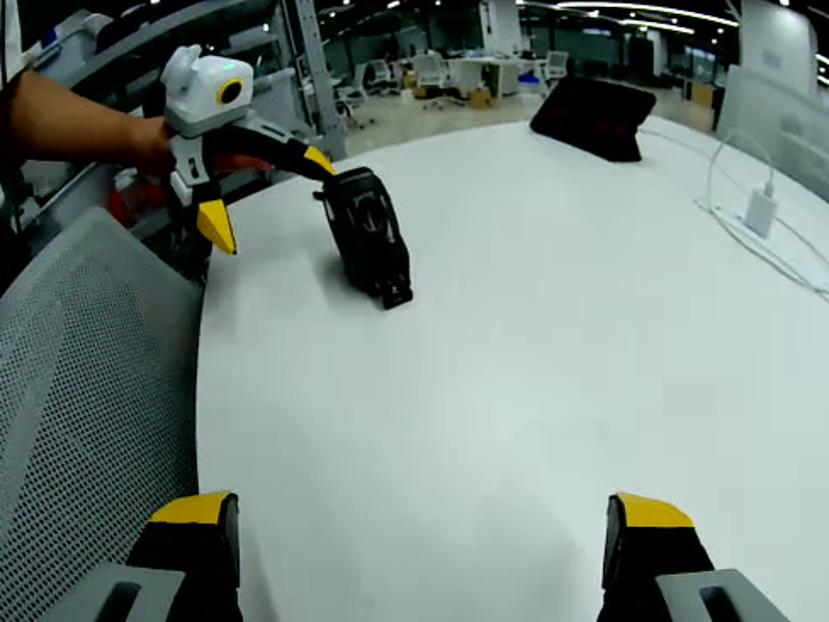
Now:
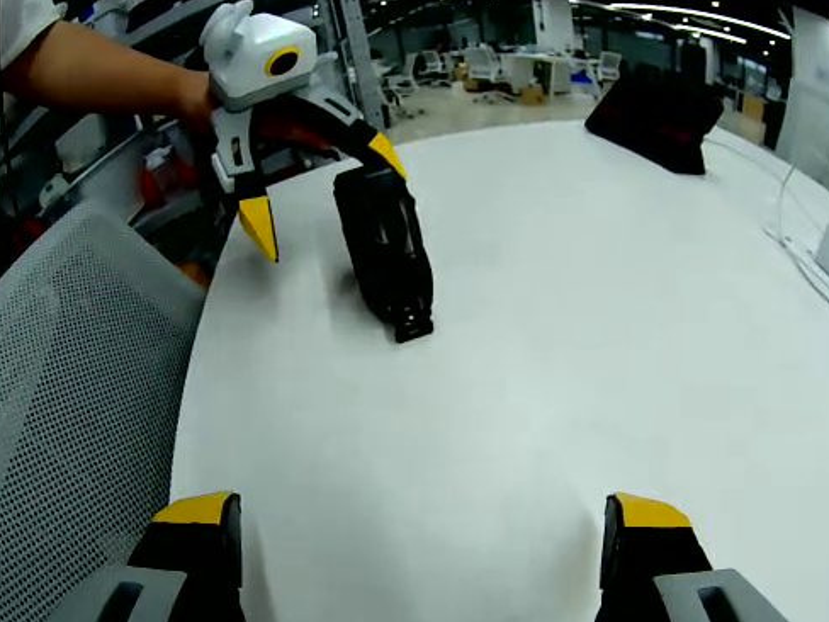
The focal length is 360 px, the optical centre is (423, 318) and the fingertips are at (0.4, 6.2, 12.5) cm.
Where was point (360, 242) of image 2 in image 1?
[351, 231]
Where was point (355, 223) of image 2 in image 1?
[346, 216]
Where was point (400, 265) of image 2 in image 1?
[382, 249]
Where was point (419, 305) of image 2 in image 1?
[402, 279]
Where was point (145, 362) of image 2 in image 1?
[154, 357]
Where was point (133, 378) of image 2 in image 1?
[144, 372]
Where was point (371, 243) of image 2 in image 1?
[359, 231]
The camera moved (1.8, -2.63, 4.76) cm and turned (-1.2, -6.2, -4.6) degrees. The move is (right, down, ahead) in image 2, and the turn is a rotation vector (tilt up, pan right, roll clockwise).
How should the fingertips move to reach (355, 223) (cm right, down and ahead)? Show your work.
In image 1: (346, 216)
Lens distortion: small
With the camera's turn undone = (346, 216) rotated by (1.2, 6.2, 4.6) degrees = (394, 205)
Disparity in x = 394 - 355 = 39 px
Pixels from centre = 394 - 423 = -29 px
Depth = (focal length · move right - pixels from centre · move ahead) / disparity = (360 · 1.8 - (-29) · 4.76) / 39 = (648 - (-138.04)) / 39 = 786.04 / 39 = 20.2 cm
Right of the camera ≈ -3.9 cm
Down from the camera ≈ -5.6 cm
From the fingertips = (right, down, depth) - fingertips = (-3.9, -5.6, 20.2) - (0.4, 6.2, 12.5) = (-4.3, -11.8, 7.7) cm
Would the fingertips close on that exact spot? no
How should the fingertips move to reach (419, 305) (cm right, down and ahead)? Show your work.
In image 1: (402, 279)
Lens distortion: small
With the camera's turn undone = (402, 279) rotated by (1.2, 6.2, 4.6) degrees = (444, 271)
Disparity in y = 271 - 305 = -34 px
Pixels from centre = 271 - 318 = -47 px
Depth = (focal length · move down - pixels from centre · move ahead) / disparity = (360 · (-2.63) - (-47) · 4.76) / (-34) = (-946.8 - (-223.72)) / (-34) = -723.08 / (-34) = 21.3 cm
Right of the camera = (x - centre x) · depth / focal length = (419 - 423) · 21.3 / 360 = -0.2 cm
Down from the camera = (y - centre y) · depth / focal length = (305 - 318) · 21.3 / 360 = -0.8 cm
From the fingertips = (right, down, depth) - fingertips = (-0.2, -0.8, 21.3) - (0.4, 6.2, 12.5) = (-0.6, -7.0, 8.8) cm
Would the fingertips close on that exact spot? no
